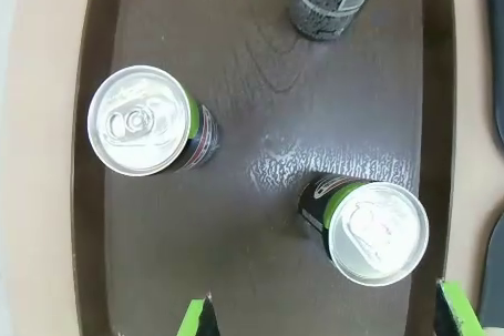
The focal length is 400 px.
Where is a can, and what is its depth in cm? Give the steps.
Location: (380, 231)
Edges: (354, 282), (369, 181)
Span in pixels = sqrt((369 - 354)**2 + (282 - 181)**2) = 102 px
True span ~ 5.0 cm
Depth = focal length * true span / span in pixels = 400 * 5.0 / 102 = 19.6 cm
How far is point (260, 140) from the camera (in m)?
0.30
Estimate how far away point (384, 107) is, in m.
0.31
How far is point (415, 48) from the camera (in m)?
0.31
